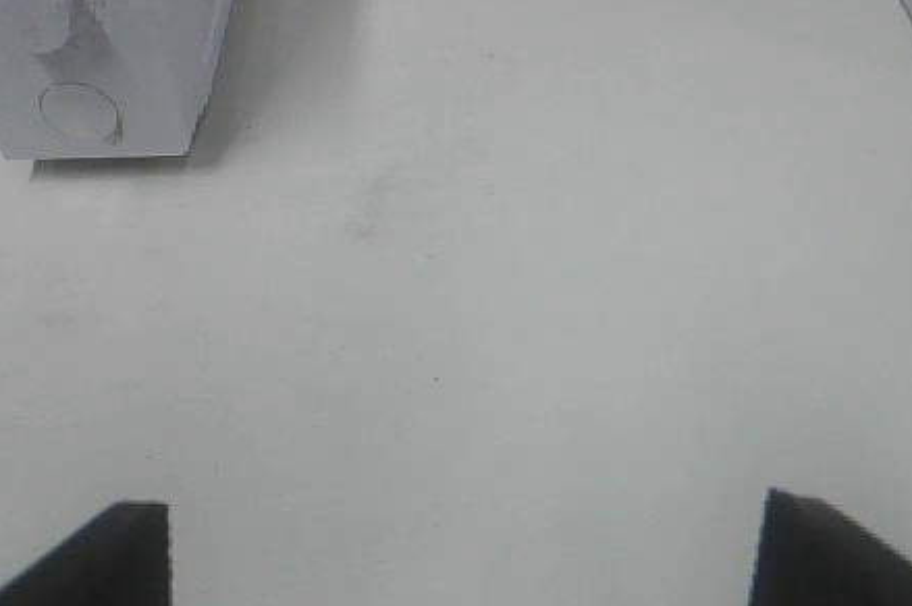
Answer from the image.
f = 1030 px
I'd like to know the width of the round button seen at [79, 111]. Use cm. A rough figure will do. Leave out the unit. 4
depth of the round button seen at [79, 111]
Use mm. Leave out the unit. 498
